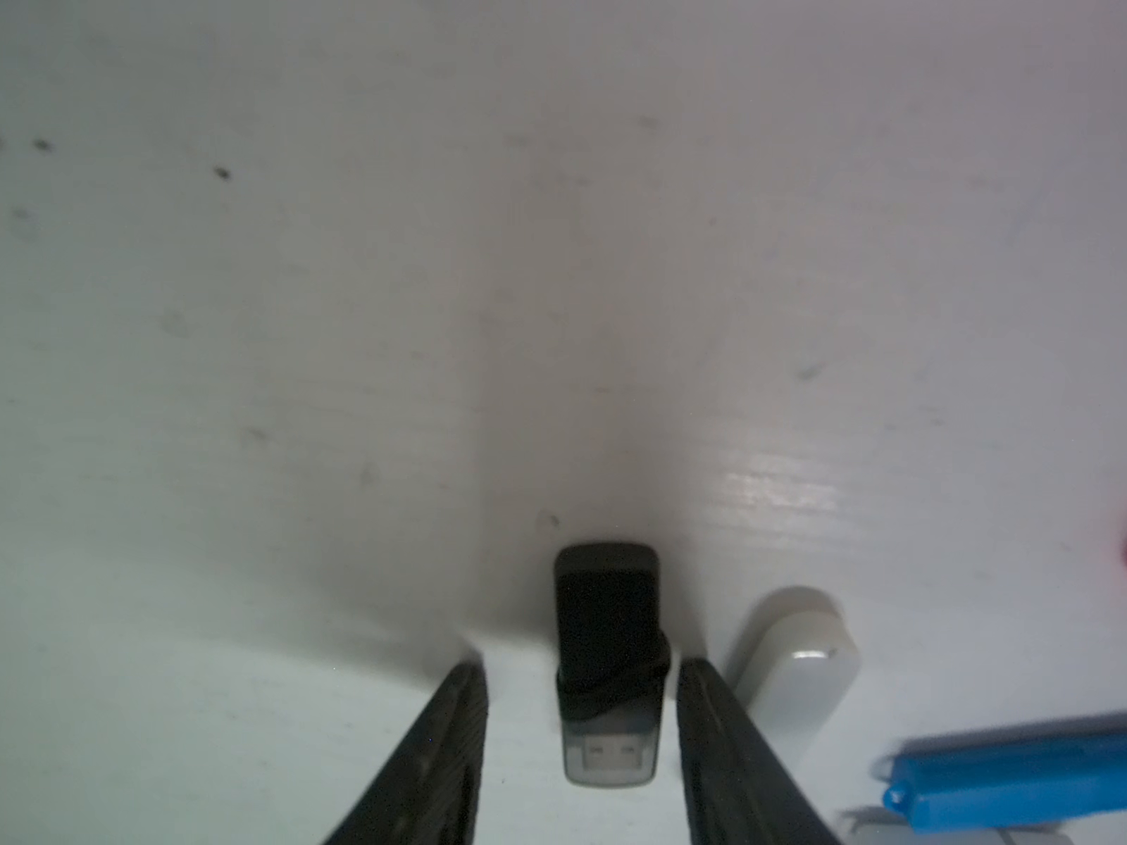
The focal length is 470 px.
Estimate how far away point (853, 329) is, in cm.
6.3
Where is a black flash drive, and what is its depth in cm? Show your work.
Position in the image: (613, 641)
Endpoints: (559, 665), (669, 663)
Apparent span = sqrt((669 - 559)**2 + (665 - 663)**2) = 110 px
Real span ~ 2.0 cm
Depth = focal length * real span / apparent span = 470 * 2.0 / 110 = 8.5 cm
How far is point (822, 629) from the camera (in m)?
0.085
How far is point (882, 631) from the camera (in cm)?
8.8
